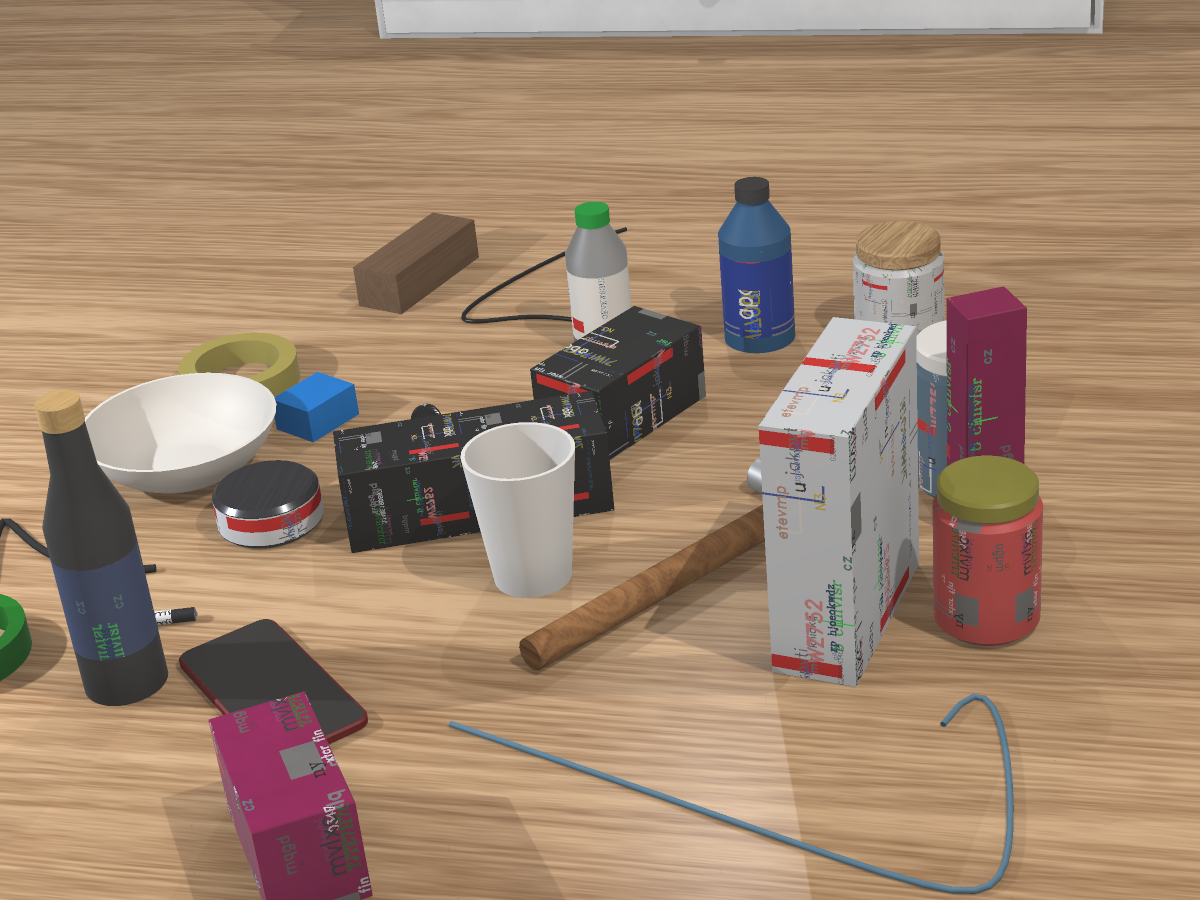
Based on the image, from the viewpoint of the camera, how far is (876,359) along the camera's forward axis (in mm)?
1411

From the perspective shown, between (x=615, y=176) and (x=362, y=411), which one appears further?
(x=615, y=176)

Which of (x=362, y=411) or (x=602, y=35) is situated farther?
(x=602, y=35)

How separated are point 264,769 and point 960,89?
137.5 cm

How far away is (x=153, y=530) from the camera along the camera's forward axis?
1685 mm

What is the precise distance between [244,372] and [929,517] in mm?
665

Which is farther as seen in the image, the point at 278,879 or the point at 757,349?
the point at 757,349

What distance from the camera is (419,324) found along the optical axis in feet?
6.446

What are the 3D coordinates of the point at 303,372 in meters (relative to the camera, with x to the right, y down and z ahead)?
(-0.269, -0.070, 1.901)

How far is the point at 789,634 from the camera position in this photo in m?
1.426

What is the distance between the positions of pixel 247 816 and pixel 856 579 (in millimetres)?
427

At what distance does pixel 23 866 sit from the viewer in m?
1.341

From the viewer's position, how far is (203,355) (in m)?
1.898

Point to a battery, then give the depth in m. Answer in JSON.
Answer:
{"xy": [176, 616], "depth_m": 1.560}

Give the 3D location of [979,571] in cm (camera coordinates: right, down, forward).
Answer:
(25.7, 8.2, 141.7)

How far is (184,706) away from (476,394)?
1.527 ft

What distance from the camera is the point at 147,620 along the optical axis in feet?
4.822

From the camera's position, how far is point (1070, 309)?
1.877m
